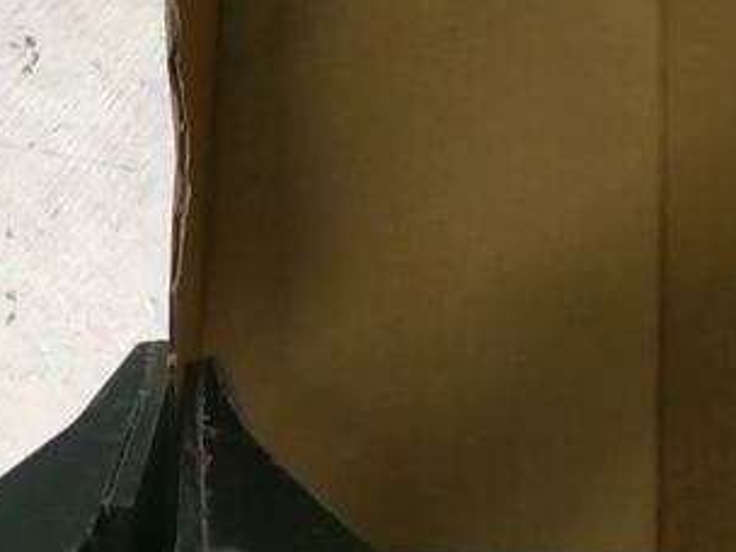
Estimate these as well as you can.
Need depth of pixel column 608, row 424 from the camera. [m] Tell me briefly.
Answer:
0.213m.
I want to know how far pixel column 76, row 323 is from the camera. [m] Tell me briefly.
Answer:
That's 0.281m.
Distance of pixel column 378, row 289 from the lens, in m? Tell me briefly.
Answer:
0.208m from the camera.
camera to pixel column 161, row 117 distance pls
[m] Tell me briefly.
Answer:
0.273m from the camera.
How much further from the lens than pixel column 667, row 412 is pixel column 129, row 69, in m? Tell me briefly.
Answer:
0.061m, approximately.
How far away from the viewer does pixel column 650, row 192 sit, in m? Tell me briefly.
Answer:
About 0.215m.
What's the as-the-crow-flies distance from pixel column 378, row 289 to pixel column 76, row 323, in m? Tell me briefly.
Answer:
It's about 0.117m.
